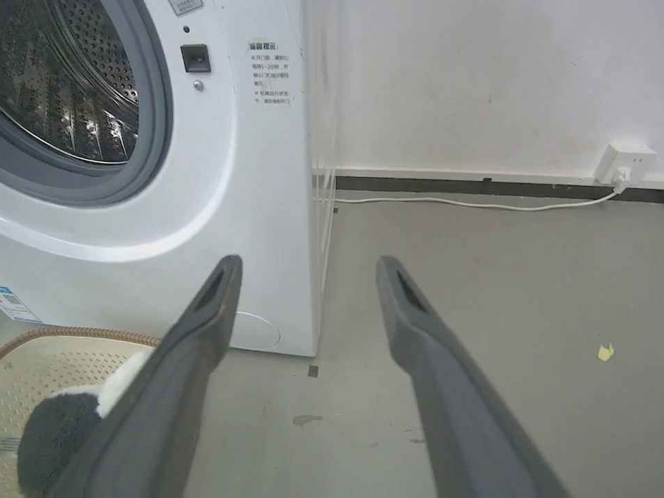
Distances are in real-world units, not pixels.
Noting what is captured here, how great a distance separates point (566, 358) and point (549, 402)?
3.81 inches

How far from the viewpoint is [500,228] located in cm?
84.2

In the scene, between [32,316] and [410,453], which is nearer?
[410,453]

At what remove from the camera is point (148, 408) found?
5.9 centimetres

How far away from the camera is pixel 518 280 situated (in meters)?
0.728

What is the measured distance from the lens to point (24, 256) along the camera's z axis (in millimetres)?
449

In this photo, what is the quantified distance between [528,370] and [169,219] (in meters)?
0.611

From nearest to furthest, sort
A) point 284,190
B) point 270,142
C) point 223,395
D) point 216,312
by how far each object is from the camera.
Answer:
point 216,312 < point 270,142 < point 284,190 < point 223,395

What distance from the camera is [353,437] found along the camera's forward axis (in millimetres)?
509

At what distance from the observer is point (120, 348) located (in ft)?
1.506

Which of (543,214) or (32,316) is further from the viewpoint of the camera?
(543,214)

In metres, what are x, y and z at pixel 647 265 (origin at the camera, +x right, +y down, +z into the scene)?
(0.670, 0.034, 0.756)

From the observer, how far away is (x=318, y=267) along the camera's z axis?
1.592 feet

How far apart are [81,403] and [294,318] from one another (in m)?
0.294

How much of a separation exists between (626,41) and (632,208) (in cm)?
41.4

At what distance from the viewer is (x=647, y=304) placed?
2.242 ft

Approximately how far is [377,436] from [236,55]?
1.708ft

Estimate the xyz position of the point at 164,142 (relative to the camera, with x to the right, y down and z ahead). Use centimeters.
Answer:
(-17.4, -11.2, 33.2)

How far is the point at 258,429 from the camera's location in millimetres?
509

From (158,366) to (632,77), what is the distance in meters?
1.010

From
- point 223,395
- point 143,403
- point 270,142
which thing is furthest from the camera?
point 223,395

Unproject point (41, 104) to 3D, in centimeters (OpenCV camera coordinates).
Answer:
(-39.6, -19.8, 41.2)

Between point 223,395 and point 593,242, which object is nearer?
point 223,395
